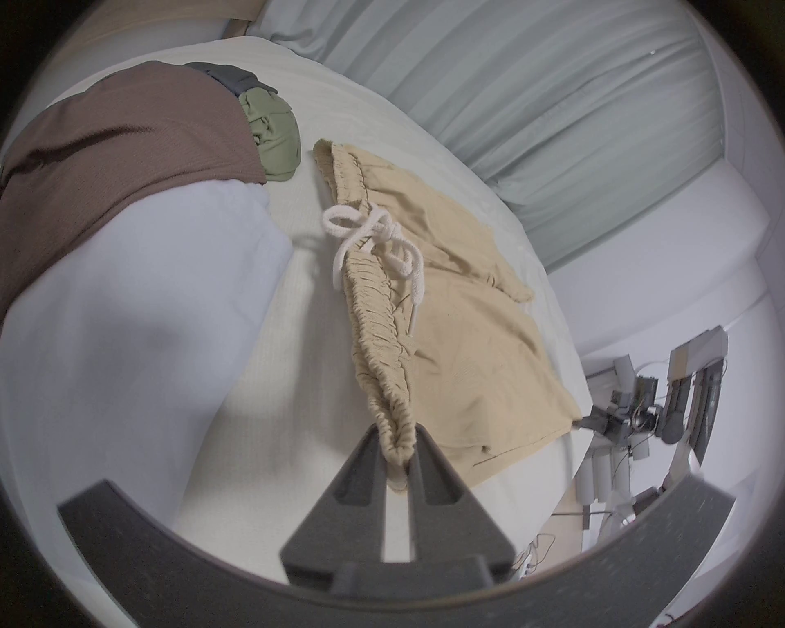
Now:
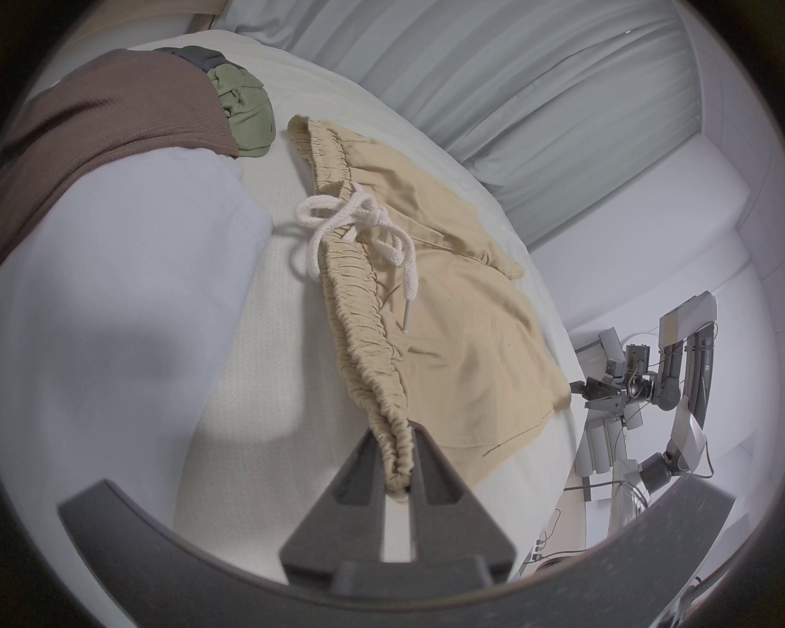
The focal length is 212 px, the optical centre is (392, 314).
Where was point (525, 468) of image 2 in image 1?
[506, 488]
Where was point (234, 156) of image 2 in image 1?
[262, 182]
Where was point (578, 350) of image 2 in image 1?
[589, 376]
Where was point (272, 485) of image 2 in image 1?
[270, 462]
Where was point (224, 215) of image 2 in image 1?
[252, 242]
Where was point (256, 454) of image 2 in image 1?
[261, 436]
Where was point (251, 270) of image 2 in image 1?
[272, 289]
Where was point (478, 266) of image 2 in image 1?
[483, 287]
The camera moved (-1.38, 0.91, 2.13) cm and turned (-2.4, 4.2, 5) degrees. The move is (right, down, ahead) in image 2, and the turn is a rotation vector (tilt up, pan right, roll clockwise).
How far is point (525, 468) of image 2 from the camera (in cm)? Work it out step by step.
Match in image 1: (506, 488)
Lens distortion: too large to triangulate
Estimated depth ≈ 18.0 cm
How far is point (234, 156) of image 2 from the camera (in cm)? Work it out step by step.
Match in image 1: (262, 182)
Lens distortion: too large to triangulate
Estimated depth ≈ 10.8 cm
